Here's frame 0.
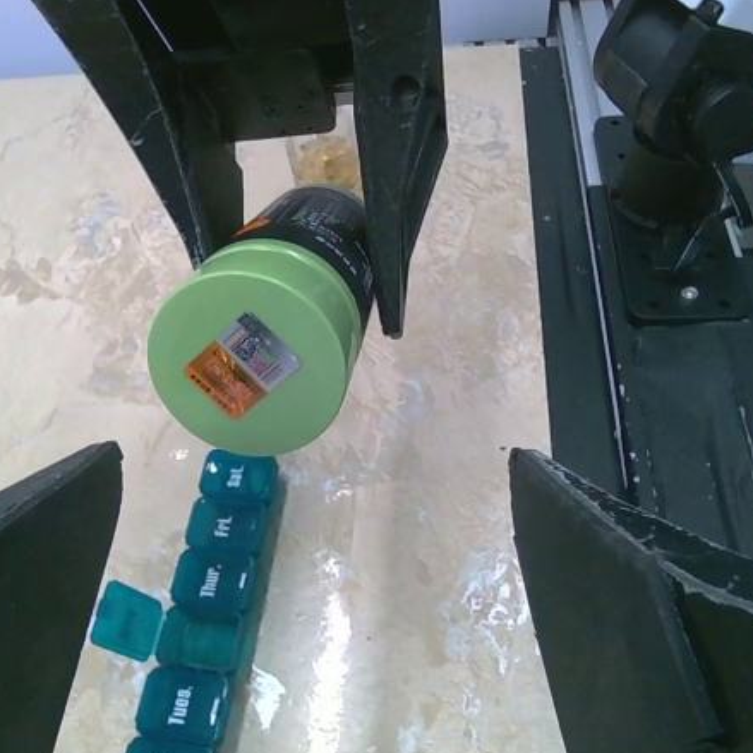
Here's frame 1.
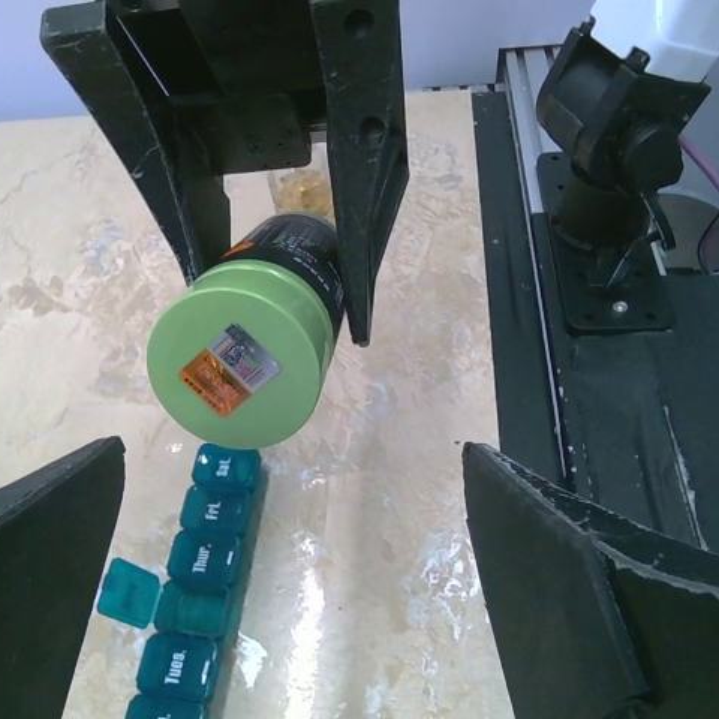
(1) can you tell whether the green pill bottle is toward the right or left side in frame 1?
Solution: Left.
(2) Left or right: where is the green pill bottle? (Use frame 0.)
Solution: Left.
